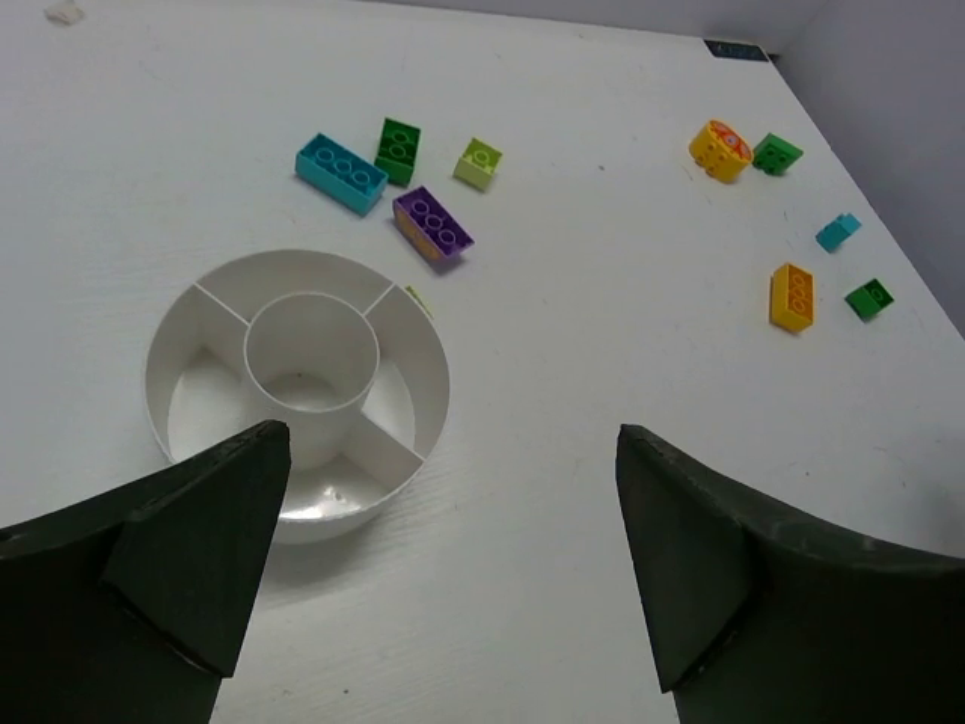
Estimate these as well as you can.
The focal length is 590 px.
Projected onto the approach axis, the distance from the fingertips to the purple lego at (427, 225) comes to 28.9 centimetres.
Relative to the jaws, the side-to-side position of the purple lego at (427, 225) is 3.0 centimetres left.
